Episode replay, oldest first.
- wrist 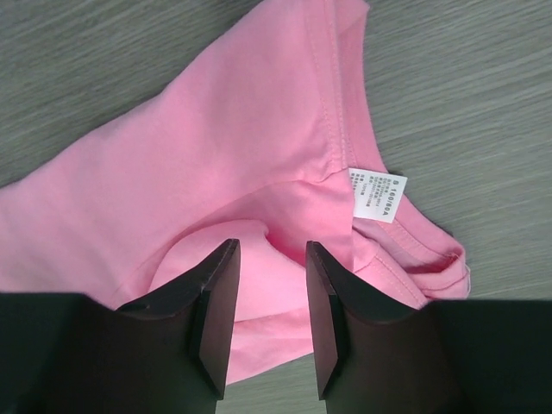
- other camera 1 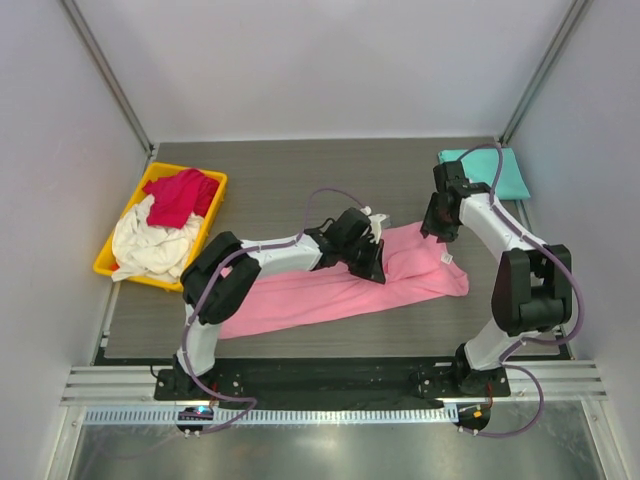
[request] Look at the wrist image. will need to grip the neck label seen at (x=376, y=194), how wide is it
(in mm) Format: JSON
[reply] {"answer_mm": 29}
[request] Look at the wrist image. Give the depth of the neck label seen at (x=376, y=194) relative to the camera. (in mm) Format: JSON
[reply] {"answer_mm": 200}
